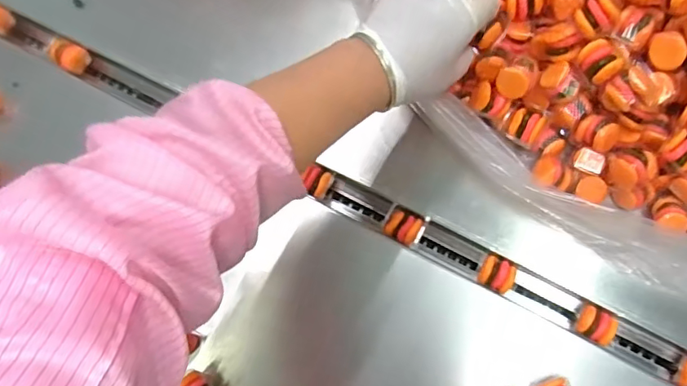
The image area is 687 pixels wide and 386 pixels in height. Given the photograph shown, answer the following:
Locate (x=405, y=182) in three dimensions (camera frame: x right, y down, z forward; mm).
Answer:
(65, -10, 539)

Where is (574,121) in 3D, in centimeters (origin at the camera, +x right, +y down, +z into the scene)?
(21.4, -6.6, 47.4)

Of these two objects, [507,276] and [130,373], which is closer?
[130,373]

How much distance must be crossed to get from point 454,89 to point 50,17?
0.92 m

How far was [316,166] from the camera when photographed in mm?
540

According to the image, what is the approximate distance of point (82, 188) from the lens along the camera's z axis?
28.7 cm

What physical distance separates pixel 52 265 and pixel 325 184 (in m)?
0.30

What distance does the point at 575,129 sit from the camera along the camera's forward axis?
0.47m

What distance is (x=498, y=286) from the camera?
0.48 metres

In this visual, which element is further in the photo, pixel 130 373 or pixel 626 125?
pixel 626 125

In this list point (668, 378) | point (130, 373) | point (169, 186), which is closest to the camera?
point (130, 373)

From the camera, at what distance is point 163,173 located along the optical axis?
0.31 m

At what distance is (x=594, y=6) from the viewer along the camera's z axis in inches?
16.94

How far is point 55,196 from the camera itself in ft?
0.92

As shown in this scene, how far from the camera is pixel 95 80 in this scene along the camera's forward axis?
2.079 ft

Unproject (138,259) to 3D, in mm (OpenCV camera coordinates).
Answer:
(-98, 33, 271)

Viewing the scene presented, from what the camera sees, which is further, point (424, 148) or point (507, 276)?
point (424, 148)

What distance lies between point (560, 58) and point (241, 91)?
282 millimetres

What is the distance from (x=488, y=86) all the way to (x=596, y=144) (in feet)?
0.36

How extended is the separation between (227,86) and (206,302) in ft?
0.44

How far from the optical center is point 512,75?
0.47 meters

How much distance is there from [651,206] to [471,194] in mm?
171

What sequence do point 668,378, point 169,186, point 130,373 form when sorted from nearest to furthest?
point 130,373 → point 169,186 → point 668,378
